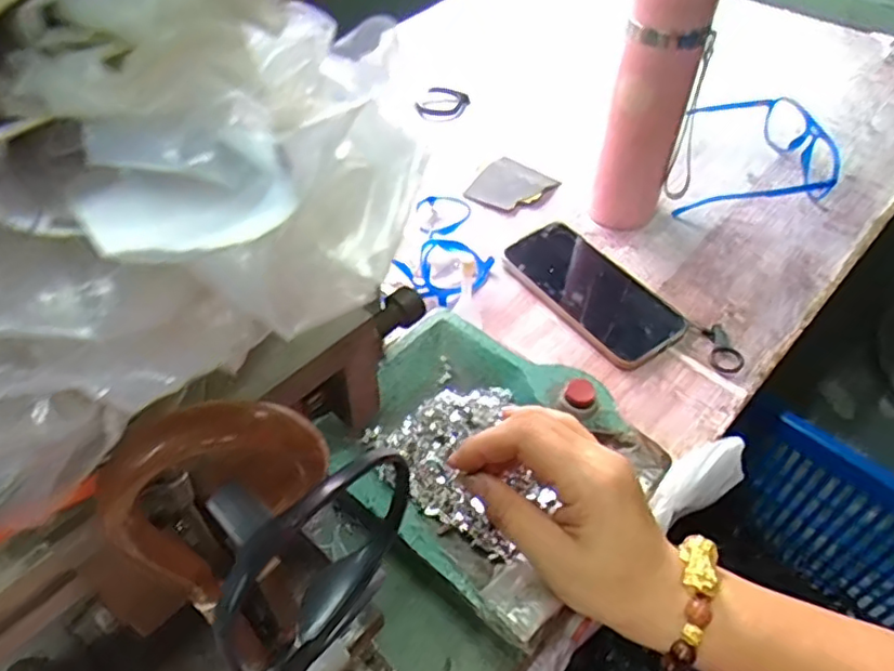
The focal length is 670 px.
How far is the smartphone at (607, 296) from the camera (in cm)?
58.0
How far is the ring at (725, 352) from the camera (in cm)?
54.3
